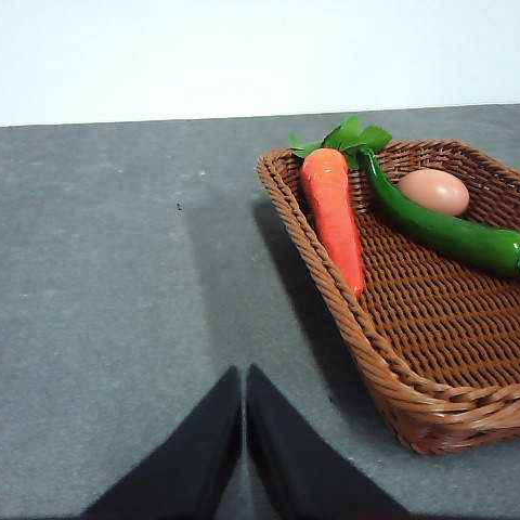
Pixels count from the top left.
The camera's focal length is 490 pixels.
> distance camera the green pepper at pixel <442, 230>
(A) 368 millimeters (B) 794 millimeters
(A) 368 millimeters
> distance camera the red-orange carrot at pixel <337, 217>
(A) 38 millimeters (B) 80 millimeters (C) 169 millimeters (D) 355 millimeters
(D) 355 millimeters
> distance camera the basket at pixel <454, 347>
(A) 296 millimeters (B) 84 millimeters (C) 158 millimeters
(A) 296 millimeters
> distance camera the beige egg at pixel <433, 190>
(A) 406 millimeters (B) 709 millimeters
(A) 406 millimeters
